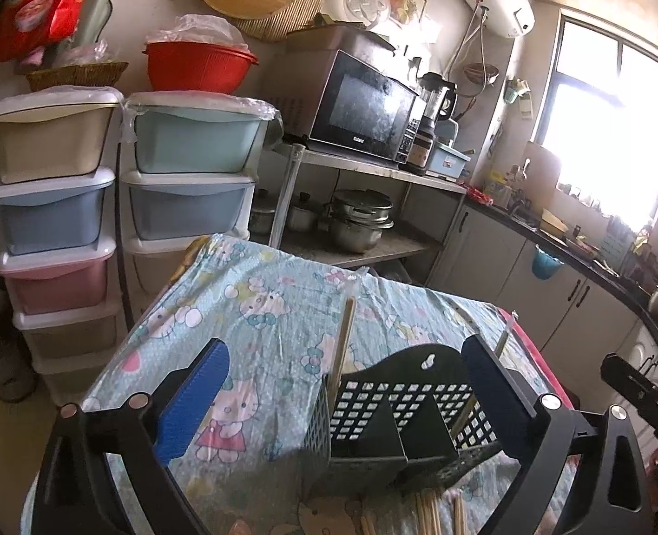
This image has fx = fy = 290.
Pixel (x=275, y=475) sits 8.8 in from the camera.
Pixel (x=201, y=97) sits 17.8 in from the camera.
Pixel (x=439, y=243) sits 61.5 in from the camera.
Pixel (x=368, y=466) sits 6.8 in from the camera.
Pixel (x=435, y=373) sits 9.1 in from the camera.
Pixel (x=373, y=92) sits 28.2 in from the camera.
